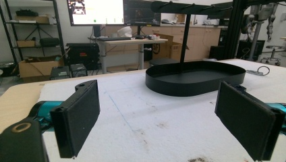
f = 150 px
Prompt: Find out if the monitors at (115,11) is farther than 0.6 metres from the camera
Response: Yes.

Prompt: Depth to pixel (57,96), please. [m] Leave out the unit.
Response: 0.32

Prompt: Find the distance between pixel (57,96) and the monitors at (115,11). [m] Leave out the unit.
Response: 1.31

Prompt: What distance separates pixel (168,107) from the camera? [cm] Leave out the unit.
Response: 28

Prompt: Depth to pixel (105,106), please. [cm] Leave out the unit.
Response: 28

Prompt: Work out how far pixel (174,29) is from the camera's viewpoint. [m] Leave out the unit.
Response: 2.48

